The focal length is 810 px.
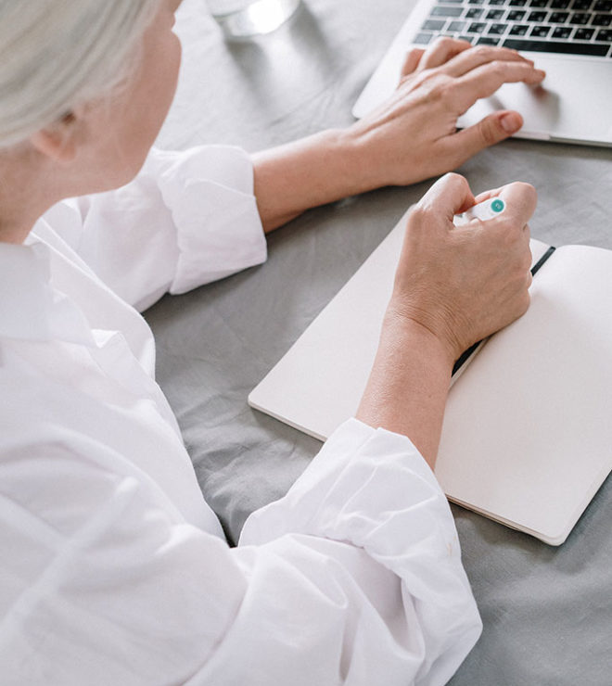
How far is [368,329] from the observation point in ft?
2.34

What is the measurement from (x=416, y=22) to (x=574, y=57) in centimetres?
22

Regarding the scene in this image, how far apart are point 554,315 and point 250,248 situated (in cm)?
32

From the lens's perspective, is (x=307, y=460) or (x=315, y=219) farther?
(x=315, y=219)

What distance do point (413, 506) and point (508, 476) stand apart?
8 centimetres

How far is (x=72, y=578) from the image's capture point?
46 cm

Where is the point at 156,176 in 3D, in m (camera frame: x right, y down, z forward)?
(-0.16, -0.18, 0.88)

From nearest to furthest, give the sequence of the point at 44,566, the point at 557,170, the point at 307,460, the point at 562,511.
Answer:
the point at 44,566, the point at 562,511, the point at 307,460, the point at 557,170

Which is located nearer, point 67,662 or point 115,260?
point 67,662

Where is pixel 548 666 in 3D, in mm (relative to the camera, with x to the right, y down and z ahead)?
(151, 202, 507)

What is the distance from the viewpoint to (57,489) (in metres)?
0.48

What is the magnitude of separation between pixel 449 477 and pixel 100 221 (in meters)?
0.49

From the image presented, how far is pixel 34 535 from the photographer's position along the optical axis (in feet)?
1.50

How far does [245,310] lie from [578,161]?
353 millimetres

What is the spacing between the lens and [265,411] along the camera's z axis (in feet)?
2.26

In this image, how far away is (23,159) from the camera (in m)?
0.52

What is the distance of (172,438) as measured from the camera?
61cm

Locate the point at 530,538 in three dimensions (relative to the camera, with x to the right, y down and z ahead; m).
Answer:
(0.15, 0.13, 0.56)

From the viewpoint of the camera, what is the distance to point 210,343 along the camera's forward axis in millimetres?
772

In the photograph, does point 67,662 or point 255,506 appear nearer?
point 67,662

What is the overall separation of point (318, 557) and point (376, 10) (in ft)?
2.58

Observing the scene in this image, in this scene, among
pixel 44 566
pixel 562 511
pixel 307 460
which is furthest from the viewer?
pixel 307 460

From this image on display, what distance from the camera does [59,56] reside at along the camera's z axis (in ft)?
1.40
